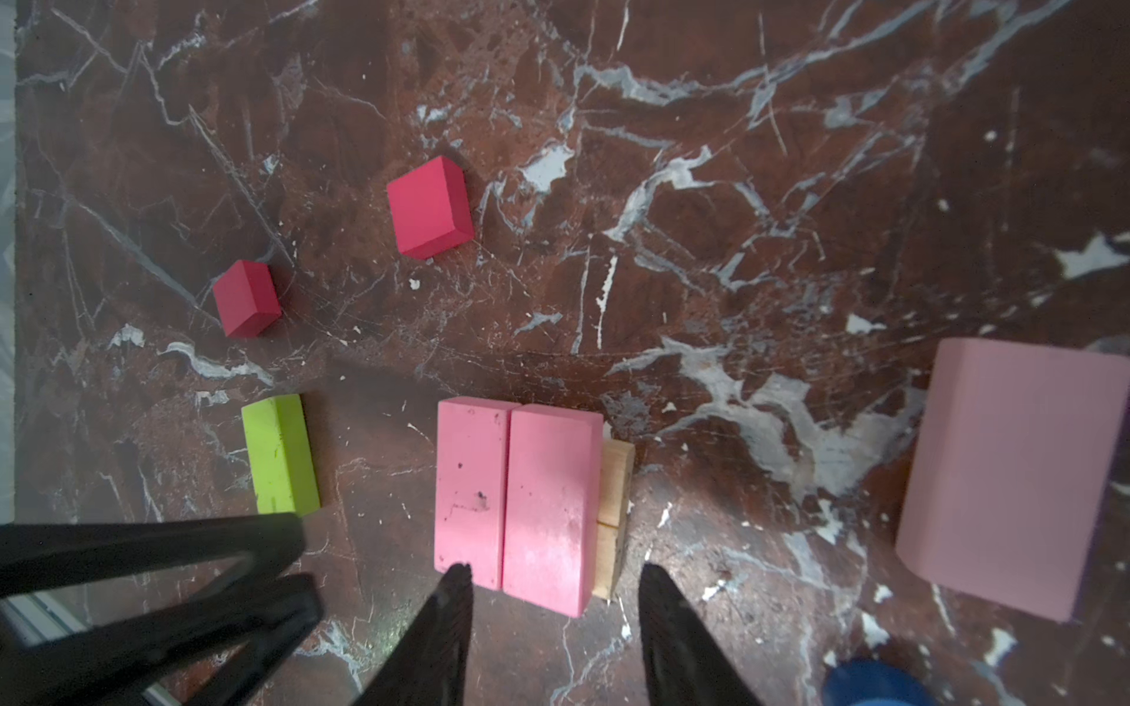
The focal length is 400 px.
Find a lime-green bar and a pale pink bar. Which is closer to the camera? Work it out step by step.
Lime-green bar: pixel (272, 418), depth ~ 20.7 cm
Pale pink bar: pixel (1022, 422), depth ~ 9.6 cm
Depths: 9.6 < 20.7
Closer: pale pink bar
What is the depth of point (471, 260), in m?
0.174
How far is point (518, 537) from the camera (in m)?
0.135
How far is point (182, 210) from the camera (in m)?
0.261
